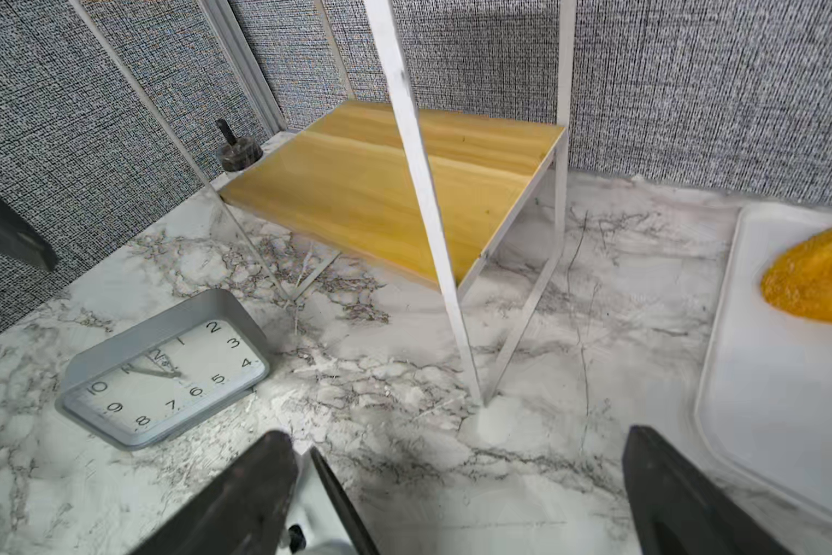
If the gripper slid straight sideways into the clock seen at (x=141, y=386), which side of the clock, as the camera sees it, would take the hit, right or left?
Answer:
right
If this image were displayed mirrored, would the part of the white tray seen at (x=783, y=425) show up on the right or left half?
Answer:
left
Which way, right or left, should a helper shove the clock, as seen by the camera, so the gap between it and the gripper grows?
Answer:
left
